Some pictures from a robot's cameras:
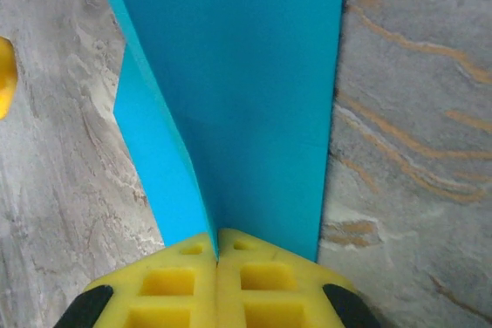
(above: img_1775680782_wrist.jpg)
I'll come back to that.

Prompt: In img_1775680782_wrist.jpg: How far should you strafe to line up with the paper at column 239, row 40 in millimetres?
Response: 6 mm right

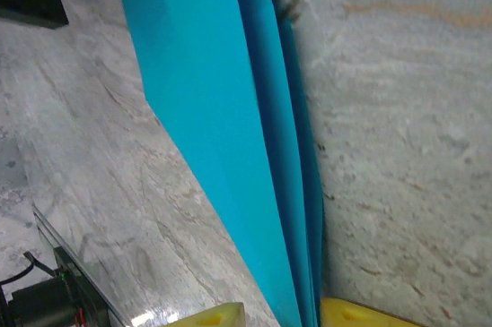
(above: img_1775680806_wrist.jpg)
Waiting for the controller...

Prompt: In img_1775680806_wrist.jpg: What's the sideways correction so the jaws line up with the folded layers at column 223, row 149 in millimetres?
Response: 18 mm left

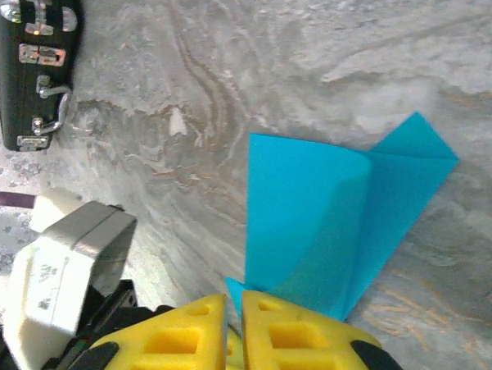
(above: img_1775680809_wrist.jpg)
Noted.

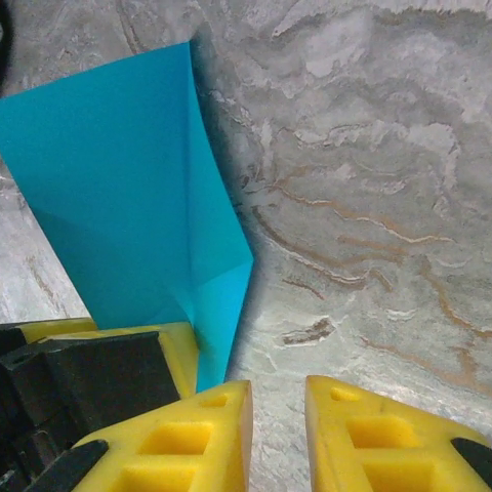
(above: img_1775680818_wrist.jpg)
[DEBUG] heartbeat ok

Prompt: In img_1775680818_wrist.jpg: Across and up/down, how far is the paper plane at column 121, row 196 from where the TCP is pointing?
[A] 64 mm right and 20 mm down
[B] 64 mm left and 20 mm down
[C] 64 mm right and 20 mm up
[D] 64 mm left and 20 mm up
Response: D

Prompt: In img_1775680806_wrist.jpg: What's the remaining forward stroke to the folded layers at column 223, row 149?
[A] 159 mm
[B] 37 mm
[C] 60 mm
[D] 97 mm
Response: B

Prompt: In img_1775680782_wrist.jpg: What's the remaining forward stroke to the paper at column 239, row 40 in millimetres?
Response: 20 mm

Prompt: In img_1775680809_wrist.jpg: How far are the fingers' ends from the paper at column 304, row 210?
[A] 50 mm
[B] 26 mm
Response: A

